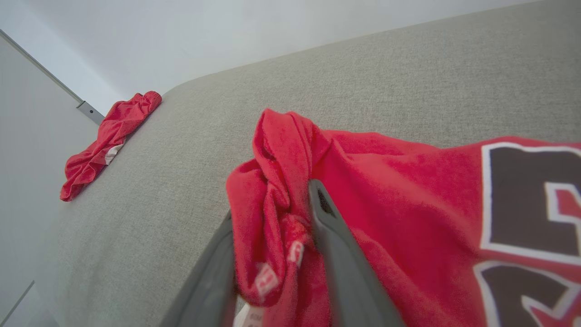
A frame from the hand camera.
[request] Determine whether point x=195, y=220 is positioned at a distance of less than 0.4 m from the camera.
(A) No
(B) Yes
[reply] B
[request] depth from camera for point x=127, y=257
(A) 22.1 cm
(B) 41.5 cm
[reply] A
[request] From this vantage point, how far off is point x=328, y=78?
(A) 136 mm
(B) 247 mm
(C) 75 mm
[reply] B
